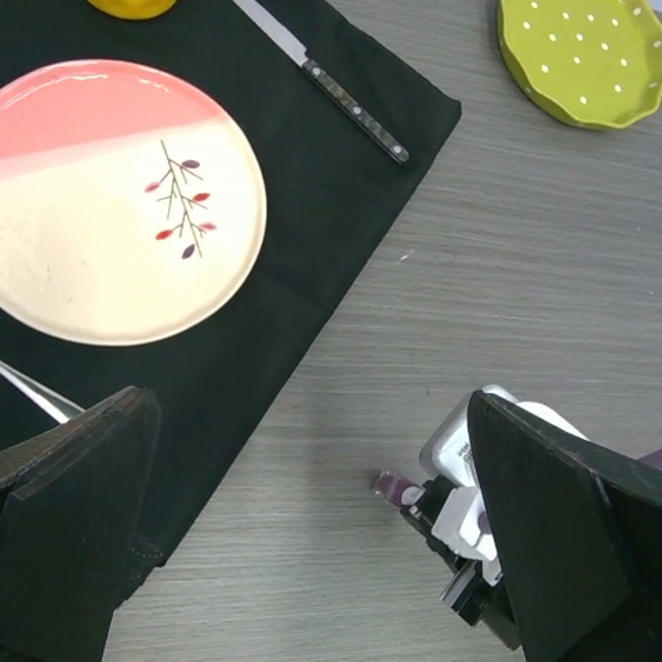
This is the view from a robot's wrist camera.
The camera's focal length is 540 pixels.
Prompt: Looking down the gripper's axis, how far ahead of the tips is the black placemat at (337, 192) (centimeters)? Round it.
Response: About 28 centimeters.

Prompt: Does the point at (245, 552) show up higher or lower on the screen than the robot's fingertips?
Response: In the 2D image, the point at (245, 552) appears lower than the robot's fingertips.

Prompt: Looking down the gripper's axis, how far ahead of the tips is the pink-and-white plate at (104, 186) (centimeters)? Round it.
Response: About 24 centimeters.

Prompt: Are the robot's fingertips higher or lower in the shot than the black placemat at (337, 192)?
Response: The robot's fingertips are lower in the shot.

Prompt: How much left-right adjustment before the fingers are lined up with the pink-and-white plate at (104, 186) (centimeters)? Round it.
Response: I'd say 15 centimeters to the left.

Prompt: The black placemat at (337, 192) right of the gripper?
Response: yes

